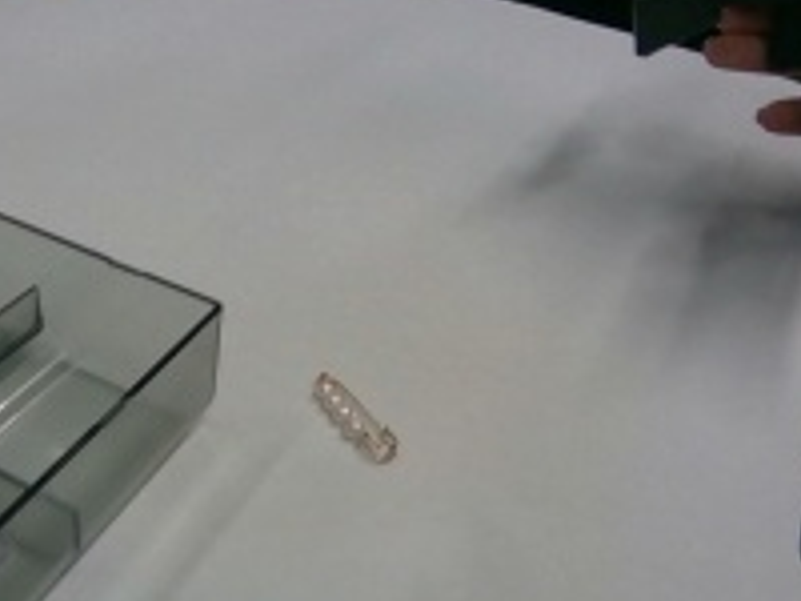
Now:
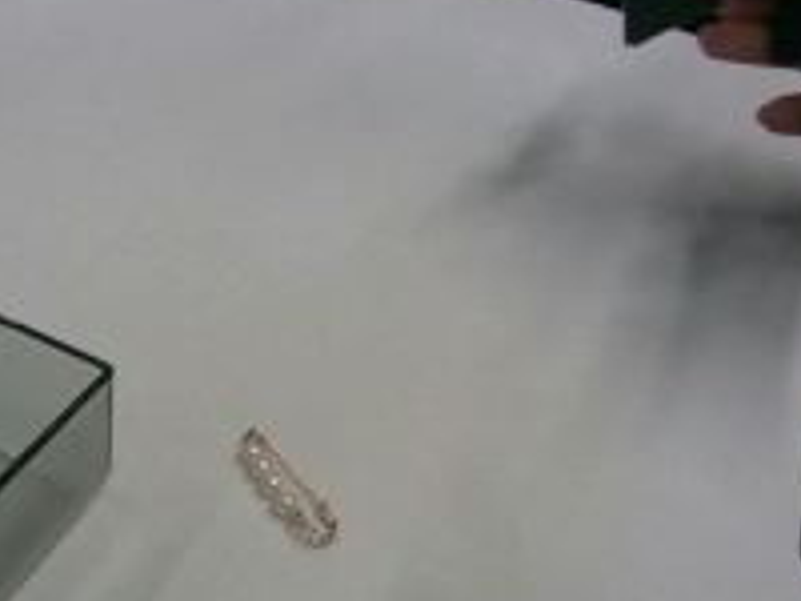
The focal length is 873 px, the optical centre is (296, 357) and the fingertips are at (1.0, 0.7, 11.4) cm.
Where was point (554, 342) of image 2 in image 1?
[578, 313]
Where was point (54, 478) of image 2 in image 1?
[161, 407]
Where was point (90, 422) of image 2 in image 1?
[196, 355]
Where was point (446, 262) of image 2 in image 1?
[484, 247]
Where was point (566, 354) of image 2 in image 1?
[588, 321]
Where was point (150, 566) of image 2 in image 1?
[245, 474]
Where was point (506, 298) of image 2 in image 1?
[536, 277]
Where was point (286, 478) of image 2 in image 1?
[354, 409]
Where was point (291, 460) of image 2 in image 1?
[358, 395]
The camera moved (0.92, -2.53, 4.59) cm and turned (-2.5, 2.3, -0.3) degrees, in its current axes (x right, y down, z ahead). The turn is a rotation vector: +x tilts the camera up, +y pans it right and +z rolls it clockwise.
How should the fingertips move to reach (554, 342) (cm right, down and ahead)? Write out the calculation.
Match in image 1: (578, 313)
Lens distortion: small
Without the rotation = (578, 313) rotated by (2.5, -2.3, 0.3) degrees = (541, 277)
Disparity in y = 277 − 342 = -65 px
Pixels from centre = 277 − 357 = -80 px
Depth = (focal length × move down − pixels from centre × move ahead) / disparity = (873 × (-2.53) − (-80) × 4.59) / (-65) = (-2208.69 − (-367.2)) / (-65) = -1841.49 / (-65) = 28.3 cm
Right of the camera = (x − centre x) × depth / focal length = (554 − 296) × 28.3 / 873 = 8.4 cm
Down from the camera = (y − centre y) × depth / focal length = (342 − 357) × 28.3 / 873 = -0.5 cm
Offset = (right, down, depth) − fingertips = (8.4, -0.5, 28.3) − (1.0, 0.7, 11.4) = (7.4, -1.2, 16.9) cm
If I closed now, would that point be between the fingertips? no
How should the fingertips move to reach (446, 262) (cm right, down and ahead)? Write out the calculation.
Match in image 1: (484, 247)
Lens distortion: small
Without the rotation = (484, 247) rotated by (2.5, -2.3, 0.3) degrees = (449, 210)
Disparity in y = 210 − 262 = -52 px
Pixels from centre = 210 − 357 = -147 px
Depth = (focal length × move down − pixels from centre × move ahead) / disparity = (873 × (-2.53) − (-147) × 4.59) / (-52) = (-2208.69 − (-674.73)) / (-52) = -1533.96 / (-52) = 29.5 cm
Right of the camera = (x − centre x) × depth / focal length = (446 − 296) × 29.5 / 873 = 5.1 cm
Down from the camera = (y − centre y) × depth / focal length = (262 − 357) × 29.5 / 873 = -3.2 cm
Offset = (right, down, depth) − fingertips = (5.1, -3.2, 29.5) − (1.0, 0.7, 11.4) = (4.1, -3.9, 18.1) cm
If I closed now, would that point be between the fingertips? no
